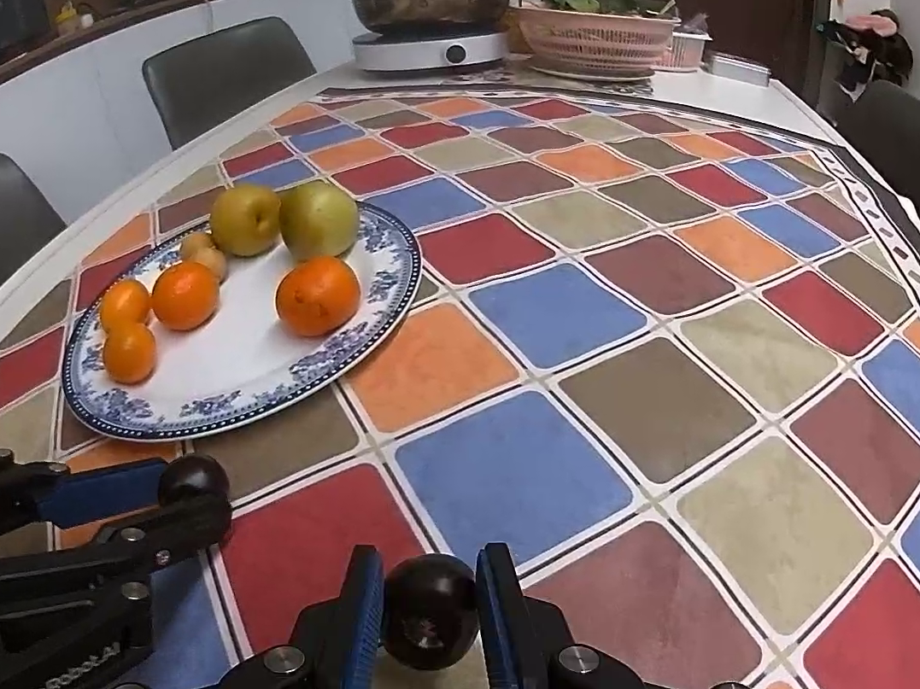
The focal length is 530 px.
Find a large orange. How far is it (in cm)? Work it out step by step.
Location: (319, 294)
Edges: (278, 315), (356, 277)
Size in the image = √((356 − 278)² + (315 − 277)²) = 87 px
Actual size ≈ 4.2 cm
Depth = focal length × actual size ÷ size in the image = 530 × 4.2 ÷ 87 = 25.6 cm
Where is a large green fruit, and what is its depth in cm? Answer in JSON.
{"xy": [319, 218], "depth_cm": 27.5}
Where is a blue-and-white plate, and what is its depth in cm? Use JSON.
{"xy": [229, 372], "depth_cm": 24.6}
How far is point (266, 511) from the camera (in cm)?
19.4
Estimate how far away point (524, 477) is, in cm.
19.4
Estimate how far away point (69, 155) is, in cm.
81.3
